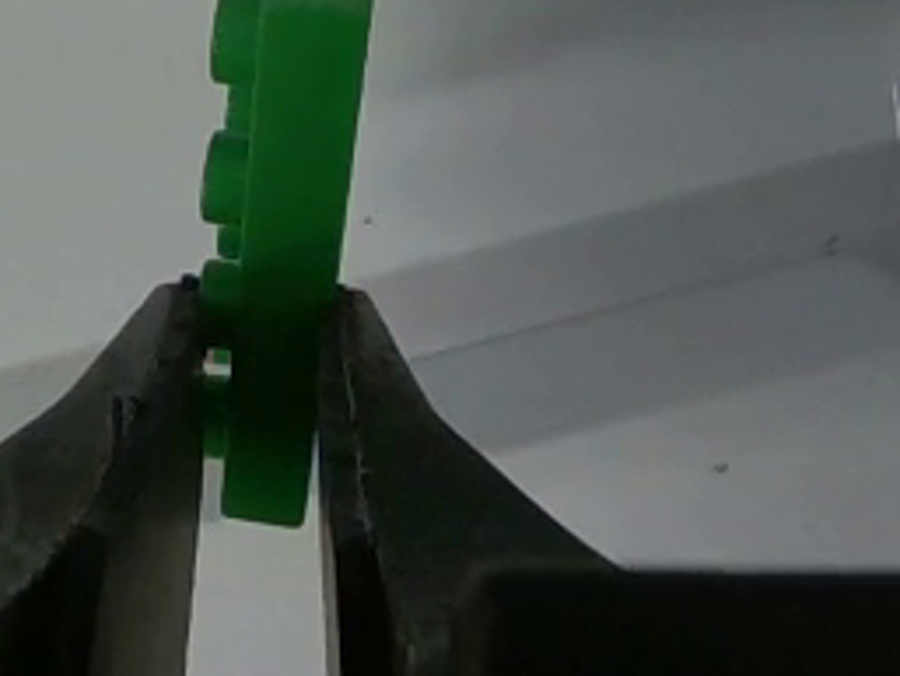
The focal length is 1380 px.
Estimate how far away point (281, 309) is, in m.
0.135
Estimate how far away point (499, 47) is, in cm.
21.3
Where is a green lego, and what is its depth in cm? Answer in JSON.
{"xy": [295, 12], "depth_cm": 12.2}
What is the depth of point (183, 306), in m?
0.136
